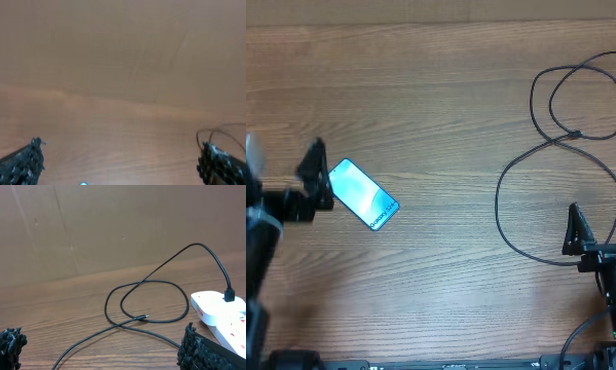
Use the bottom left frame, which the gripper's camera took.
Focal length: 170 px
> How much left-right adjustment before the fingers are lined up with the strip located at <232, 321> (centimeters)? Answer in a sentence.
Centering the tool tip on the strip located at <232, 321> calls for a sideways translation of 21.3 cm right.
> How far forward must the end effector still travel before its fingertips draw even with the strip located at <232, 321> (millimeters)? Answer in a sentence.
Only counting the approach direction, the strip located at <232, 321> is forward of the fingertip plane by 146 mm.
